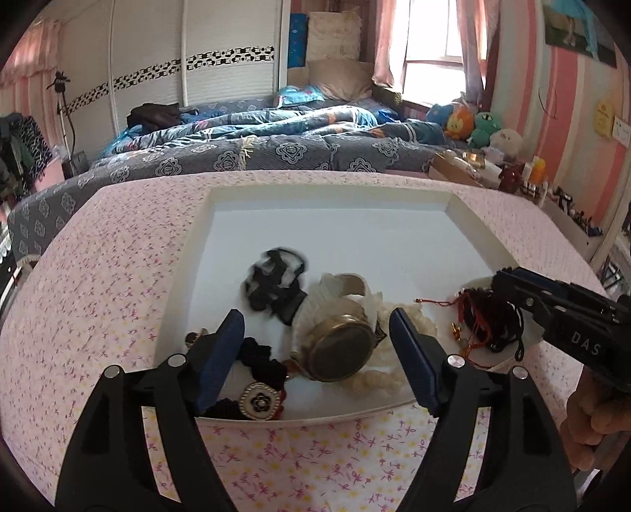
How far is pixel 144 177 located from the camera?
1.758 feet

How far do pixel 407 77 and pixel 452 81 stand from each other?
0.696m

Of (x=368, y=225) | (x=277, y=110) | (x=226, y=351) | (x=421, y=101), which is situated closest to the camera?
(x=226, y=351)

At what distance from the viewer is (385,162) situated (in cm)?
64.9

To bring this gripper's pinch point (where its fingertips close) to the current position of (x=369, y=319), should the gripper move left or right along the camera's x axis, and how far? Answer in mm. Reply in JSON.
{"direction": "right", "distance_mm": 31}

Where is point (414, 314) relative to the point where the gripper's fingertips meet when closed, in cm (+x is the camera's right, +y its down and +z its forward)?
(6.7, 0.8, 1.9)

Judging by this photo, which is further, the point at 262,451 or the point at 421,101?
the point at 421,101

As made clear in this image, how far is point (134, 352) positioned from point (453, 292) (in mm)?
286

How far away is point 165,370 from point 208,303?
12.6 cm

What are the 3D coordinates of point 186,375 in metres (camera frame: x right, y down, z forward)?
(-0.043, 0.042, 0.066)

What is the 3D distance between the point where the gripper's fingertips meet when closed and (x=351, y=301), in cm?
2.6

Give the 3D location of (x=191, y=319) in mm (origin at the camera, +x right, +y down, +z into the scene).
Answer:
(-98, 54, 170)

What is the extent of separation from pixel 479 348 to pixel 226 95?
2685 millimetres

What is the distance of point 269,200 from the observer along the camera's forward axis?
0.285m

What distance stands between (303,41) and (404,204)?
266.9 cm

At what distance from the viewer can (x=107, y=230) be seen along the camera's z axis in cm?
24.6

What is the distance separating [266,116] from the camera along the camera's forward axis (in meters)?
1.240

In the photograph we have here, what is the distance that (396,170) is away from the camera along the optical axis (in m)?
0.663

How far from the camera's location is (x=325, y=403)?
13.2 cm

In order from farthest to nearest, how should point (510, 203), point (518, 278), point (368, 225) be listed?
point (510, 203)
point (368, 225)
point (518, 278)

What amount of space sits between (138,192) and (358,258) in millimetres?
368

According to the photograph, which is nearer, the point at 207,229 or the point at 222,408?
the point at 222,408

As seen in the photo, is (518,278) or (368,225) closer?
(518,278)

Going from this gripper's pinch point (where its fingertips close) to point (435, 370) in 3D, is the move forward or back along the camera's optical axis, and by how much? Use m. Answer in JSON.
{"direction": "back", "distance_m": 0.062}

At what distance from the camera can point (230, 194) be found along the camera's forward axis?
274 mm

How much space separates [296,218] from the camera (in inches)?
10.97

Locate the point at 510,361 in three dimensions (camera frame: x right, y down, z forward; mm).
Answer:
(159, 90, 135)
